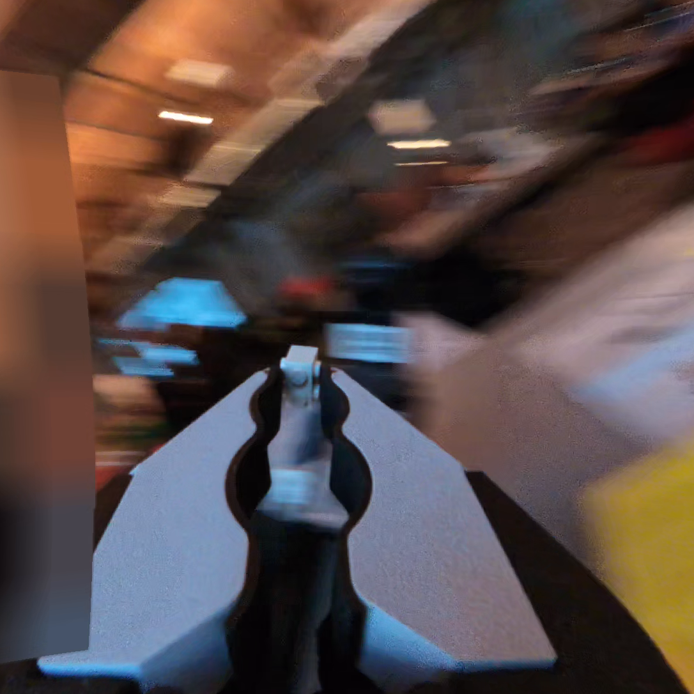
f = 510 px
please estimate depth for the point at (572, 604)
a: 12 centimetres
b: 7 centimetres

b: 7 centimetres

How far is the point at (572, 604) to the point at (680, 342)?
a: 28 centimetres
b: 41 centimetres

b: 41 centimetres

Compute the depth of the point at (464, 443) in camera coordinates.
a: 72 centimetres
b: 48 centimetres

b: 48 centimetres

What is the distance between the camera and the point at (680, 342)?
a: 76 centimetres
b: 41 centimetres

b: 41 centimetres

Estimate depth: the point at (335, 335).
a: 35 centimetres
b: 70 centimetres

a: 35 centimetres

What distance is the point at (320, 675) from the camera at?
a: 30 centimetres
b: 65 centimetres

a: 30 centimetres

